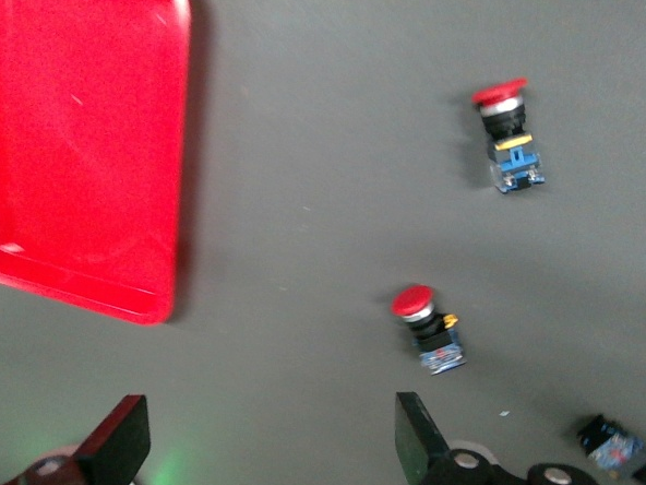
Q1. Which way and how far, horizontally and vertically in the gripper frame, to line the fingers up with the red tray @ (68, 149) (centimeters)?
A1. 22.5 cm left; 15.2 cm up

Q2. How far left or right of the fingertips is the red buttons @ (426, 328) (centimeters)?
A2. 12.0 cm right

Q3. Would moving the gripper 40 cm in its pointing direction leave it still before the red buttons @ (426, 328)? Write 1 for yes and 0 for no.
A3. 0

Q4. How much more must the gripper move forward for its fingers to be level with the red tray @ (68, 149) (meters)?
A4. approximately 0.275 m

